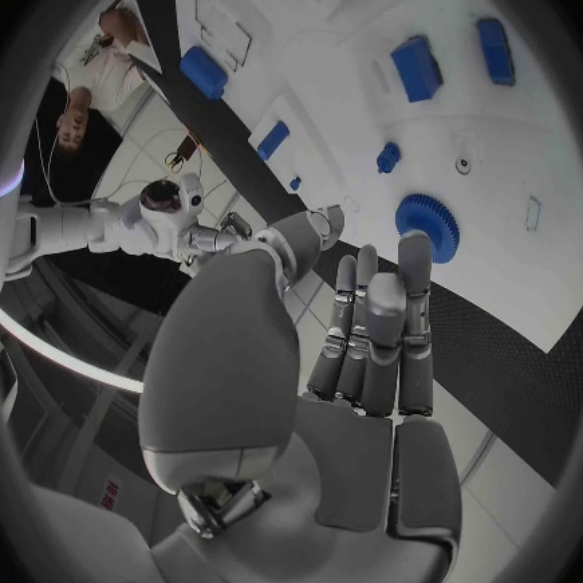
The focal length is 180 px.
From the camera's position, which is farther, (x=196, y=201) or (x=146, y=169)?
(x=146, y=169)

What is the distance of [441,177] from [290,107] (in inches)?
5.42

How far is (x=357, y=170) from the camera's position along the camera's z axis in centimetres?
15.2

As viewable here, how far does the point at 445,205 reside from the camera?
9.8 cm

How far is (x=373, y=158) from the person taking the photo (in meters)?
0.126

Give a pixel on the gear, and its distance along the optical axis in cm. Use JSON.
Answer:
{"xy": [426, 225], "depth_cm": 10.9}

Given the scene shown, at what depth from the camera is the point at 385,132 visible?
9.7 cm

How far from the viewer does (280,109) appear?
14.7 centimetres

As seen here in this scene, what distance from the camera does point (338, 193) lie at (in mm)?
207

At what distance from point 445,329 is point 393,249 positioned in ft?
0.502

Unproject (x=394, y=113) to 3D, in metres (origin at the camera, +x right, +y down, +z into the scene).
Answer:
(0.063, -0.089, 0.080)

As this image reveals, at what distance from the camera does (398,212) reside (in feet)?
0.433

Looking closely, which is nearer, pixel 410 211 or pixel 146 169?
pixel 410 211

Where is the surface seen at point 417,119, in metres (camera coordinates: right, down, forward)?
(0.072, -0.081, 0.072)

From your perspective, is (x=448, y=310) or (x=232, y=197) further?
(x=232, y=197)

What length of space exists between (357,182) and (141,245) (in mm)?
344

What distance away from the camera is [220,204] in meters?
1.908

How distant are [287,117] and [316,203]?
5.20 inches
